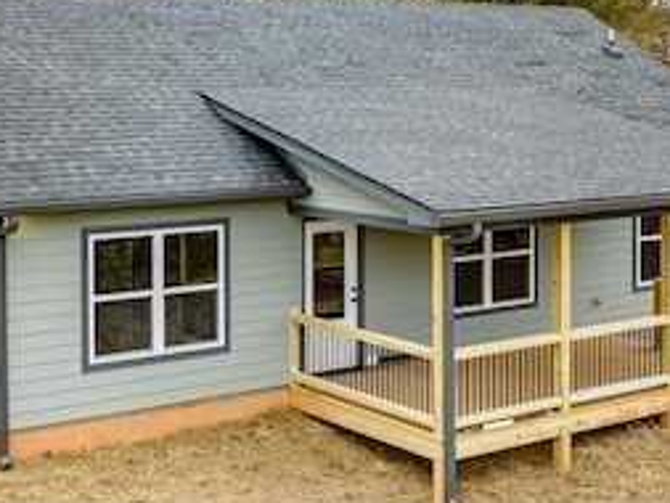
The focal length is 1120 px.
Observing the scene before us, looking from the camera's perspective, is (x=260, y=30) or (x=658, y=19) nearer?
(x=260, y=30)

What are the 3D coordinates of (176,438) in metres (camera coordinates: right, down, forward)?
(-1.44, 1.68, 10.16)

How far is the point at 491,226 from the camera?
357 inches

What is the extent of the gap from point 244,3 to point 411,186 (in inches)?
236

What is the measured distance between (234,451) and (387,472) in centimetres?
137

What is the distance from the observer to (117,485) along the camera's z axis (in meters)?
9.18

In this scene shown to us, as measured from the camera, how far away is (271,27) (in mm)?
13780

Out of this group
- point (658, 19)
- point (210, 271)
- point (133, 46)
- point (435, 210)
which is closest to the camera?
point (435, 210)

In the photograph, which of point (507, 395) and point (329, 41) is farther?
point (329, 41)

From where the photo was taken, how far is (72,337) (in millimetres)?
9732

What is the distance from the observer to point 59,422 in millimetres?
9735

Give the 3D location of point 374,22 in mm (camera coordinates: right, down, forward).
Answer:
(529, -3080, 14965)

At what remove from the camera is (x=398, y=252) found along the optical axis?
11362 millimetres

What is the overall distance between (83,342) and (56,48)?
3648mm

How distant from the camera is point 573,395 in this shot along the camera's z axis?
401 inches

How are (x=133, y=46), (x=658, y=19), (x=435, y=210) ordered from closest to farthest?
1. (x=435, y=210)
2. (x=133, y=46)
3. (x=658, y=19)

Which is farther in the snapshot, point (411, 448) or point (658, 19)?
point (658, 19)

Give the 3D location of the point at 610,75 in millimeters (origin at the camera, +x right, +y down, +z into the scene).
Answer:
(3785, -2430, 15464)

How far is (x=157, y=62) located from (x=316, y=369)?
3814mm

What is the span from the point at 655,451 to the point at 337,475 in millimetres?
3071

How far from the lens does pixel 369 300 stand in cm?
1118

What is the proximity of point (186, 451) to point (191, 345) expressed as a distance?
987 mm

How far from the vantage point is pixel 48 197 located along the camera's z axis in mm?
9211
